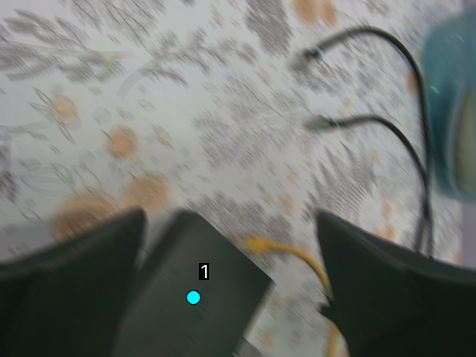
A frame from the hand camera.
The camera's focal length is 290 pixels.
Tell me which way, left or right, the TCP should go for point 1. Confirmed: left.
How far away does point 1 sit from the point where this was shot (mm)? It's roughly 197 mm from the lens.
